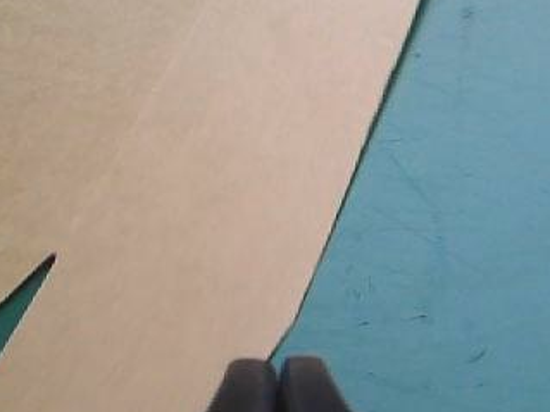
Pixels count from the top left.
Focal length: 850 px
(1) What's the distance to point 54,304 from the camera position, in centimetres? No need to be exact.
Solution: Estimated at 31 cm.
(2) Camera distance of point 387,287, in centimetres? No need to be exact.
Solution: Point 387,287 sits about 31 cm away.
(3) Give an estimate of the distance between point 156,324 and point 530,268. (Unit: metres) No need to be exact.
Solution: Roughly 0.13 m.
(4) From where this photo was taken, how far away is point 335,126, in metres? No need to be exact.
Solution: Point 335,126 sits about 0.36 m away.
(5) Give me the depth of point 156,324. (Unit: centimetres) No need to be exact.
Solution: 30 cm or so.
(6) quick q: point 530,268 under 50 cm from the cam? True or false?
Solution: true
